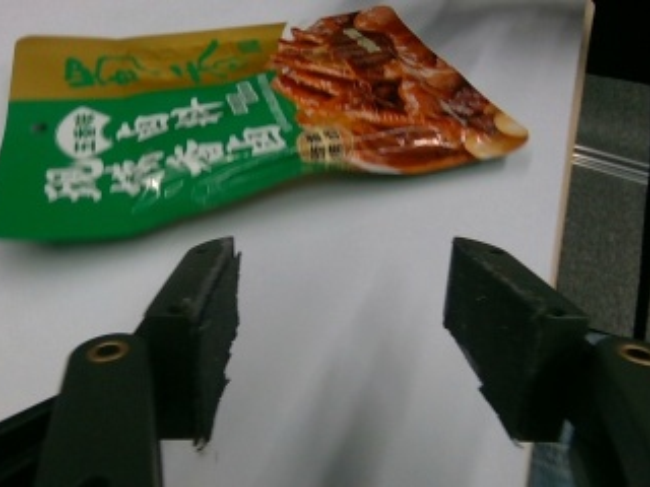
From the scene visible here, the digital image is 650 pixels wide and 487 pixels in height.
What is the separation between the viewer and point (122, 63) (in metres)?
0.243

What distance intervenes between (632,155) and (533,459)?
4.443 ft

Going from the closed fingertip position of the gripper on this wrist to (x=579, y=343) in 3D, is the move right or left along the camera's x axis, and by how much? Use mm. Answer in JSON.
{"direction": "right", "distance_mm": 35}

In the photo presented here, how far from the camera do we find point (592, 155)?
120.6 centimetres

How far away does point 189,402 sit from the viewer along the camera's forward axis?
0.235 feet

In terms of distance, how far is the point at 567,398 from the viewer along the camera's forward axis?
0.075 metres

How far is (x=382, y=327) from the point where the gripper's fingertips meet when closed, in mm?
47

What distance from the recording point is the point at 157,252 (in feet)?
0.547

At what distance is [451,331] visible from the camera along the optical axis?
0.332 ft

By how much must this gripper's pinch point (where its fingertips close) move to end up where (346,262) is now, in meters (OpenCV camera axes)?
(0.003, 0.001, 0.055)

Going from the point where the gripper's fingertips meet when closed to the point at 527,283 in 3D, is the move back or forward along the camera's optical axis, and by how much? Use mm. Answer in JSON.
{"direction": "back", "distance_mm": 33}

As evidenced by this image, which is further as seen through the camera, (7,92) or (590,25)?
(590,25)

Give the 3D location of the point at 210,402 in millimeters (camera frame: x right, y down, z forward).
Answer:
(-20, 28, 77)

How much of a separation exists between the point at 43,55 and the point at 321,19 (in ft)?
0.559

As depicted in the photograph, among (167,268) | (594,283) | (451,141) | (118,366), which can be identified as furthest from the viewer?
(594,283)

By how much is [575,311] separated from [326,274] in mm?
100

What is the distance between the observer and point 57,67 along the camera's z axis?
0.751 ft

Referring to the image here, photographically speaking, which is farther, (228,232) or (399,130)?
(399,130)

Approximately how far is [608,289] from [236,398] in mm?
1013

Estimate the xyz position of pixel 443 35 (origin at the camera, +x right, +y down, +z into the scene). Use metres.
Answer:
(0.076, -0.134, 0.285)

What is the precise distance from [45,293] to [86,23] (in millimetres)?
218

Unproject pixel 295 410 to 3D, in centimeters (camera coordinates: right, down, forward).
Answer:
(-0.9, 5.0, 13.2)

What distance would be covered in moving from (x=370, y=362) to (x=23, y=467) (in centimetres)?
10.2

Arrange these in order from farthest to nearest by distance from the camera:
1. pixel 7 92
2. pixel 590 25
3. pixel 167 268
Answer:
pixel 590 25, pixel 7 92, pixel 167 268

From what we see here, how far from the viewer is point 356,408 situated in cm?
13.3

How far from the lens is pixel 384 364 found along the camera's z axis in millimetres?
143

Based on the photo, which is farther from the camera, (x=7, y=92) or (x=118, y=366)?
(x=7, y=92)
